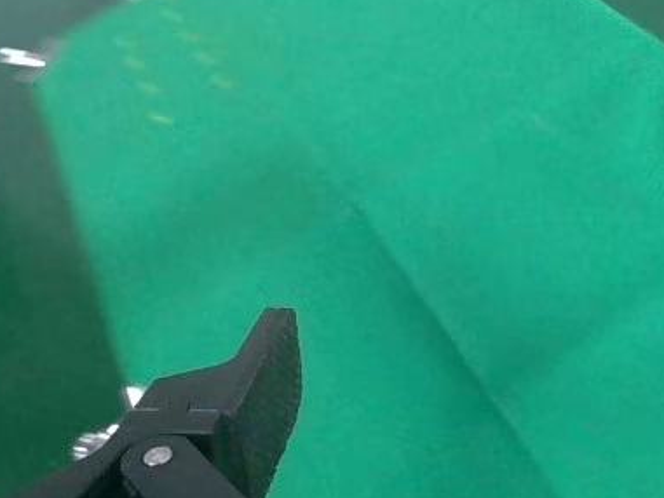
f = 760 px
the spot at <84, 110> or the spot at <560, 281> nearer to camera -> The spot at <560, 281>.
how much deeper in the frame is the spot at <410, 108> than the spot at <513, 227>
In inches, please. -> ~5.7 inches.
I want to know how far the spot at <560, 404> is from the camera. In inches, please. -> ~21.9 inches.
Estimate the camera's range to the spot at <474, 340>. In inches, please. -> ~24.6 inches.
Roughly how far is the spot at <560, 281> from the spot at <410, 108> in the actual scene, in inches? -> ~11.2 inches.
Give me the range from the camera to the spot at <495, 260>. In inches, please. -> ~25.9 inches.
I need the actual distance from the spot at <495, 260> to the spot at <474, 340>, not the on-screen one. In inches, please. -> ~3.1 inches.
